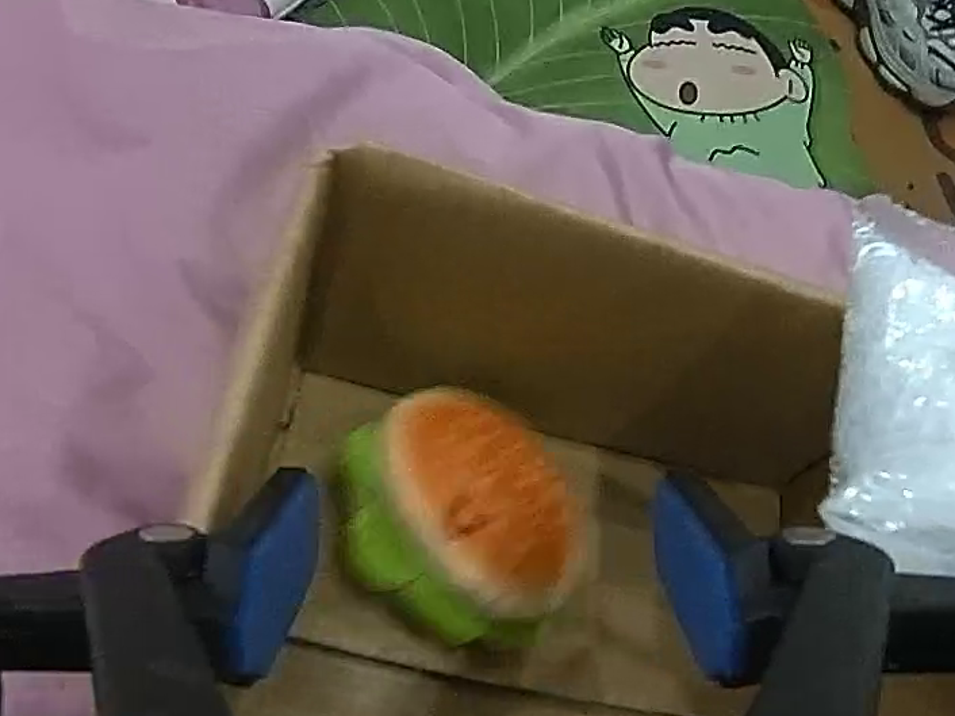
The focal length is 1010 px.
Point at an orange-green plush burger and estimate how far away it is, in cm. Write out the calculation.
Position in the image: (467, 519)
Edge pixels: (346, 438), (574, 592)
Span in the image = √((574 - 346)² + (592 - 438)²) = 275 px
Physical span ≈ 6.1 cm
Depth = focal length · physical span / span in the image = 1010 · 6.1 / 275 = 22.4 cm
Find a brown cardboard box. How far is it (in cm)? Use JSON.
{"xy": [568, 280], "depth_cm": 21.3}
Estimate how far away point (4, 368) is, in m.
0.24
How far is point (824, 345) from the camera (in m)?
0.21
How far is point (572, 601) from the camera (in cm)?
24.3
